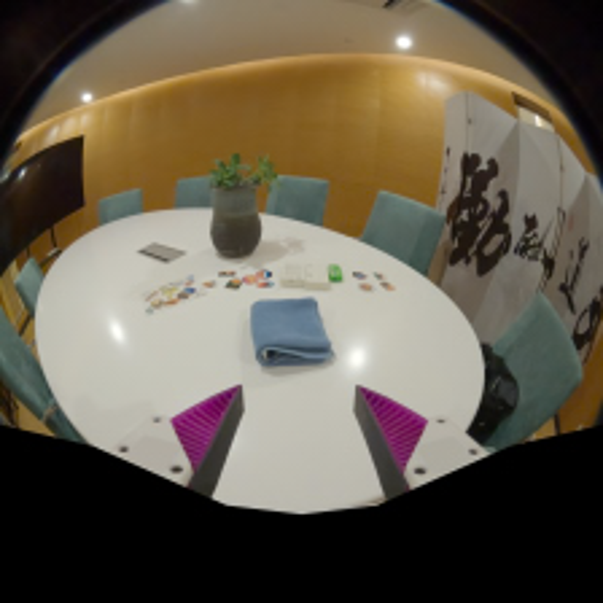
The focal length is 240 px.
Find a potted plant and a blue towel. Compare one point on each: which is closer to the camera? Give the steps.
Potted plant: pixel (235, 224), depth ~ 79.4 cm
Blue towel: pixel (284, 332), depth ~ 50.9 cm
Compare the depths: 50.9 < 79.4
Closer to the camera: blue towel
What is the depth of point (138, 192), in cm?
160.3
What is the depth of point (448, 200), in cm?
124.9
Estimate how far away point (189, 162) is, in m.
2.643
